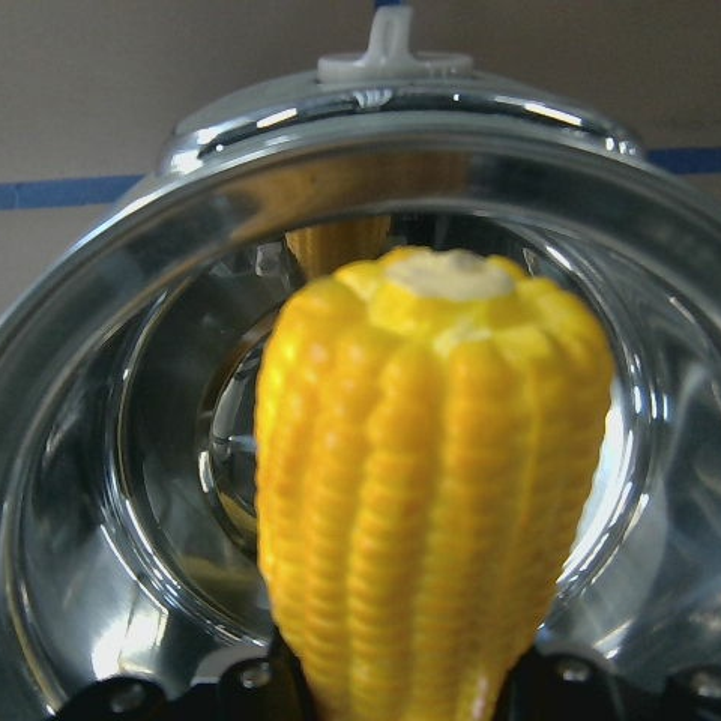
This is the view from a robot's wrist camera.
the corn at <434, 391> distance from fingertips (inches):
3.3
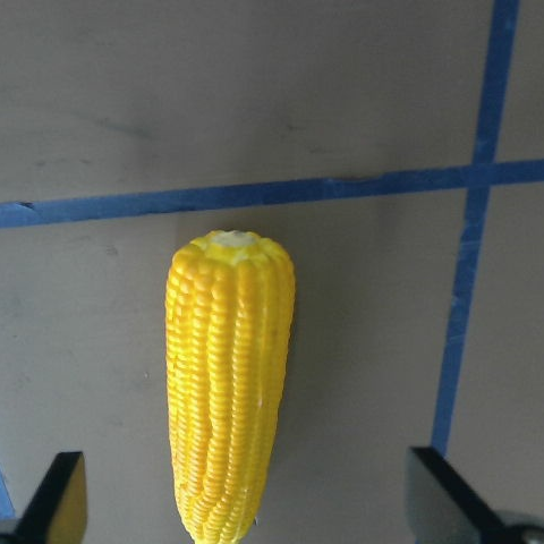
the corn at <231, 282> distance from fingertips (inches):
2.5
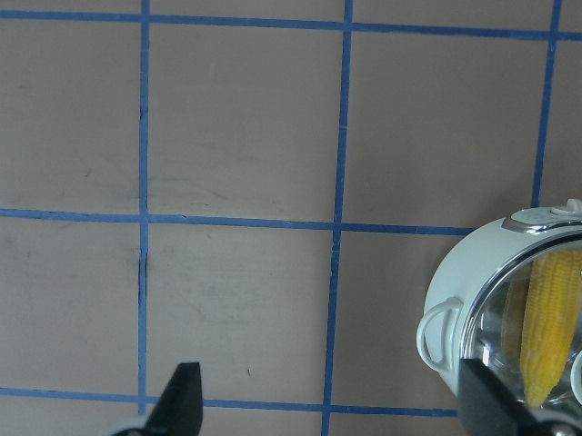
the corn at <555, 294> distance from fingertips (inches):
14.9
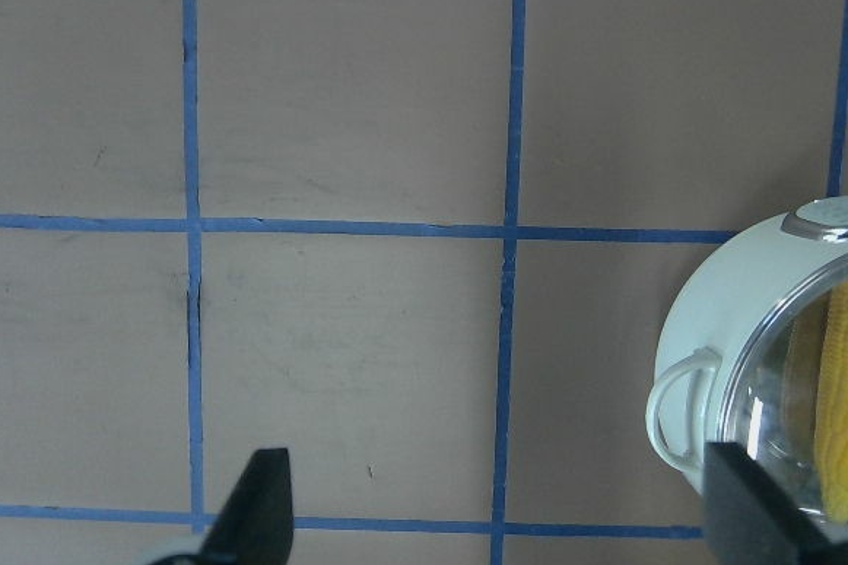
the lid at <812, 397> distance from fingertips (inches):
15.8
